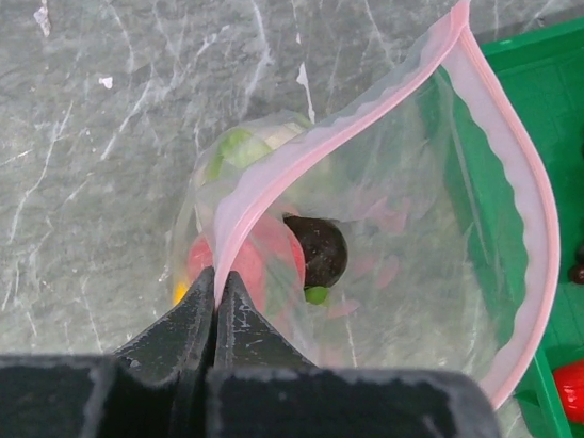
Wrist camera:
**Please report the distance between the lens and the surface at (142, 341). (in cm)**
Roughly 8.4 centimetres.

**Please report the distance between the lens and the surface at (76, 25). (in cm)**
Roughly 38.8 centimetres.

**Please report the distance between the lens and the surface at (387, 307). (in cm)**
Roughly 43.3 centimetres.

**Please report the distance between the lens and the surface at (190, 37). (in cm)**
Roughly 41.2 centimetres.

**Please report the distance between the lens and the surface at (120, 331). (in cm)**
Roughly 37.4 centimetres.

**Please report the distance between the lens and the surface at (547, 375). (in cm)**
Roughly 39.4 centimetres.

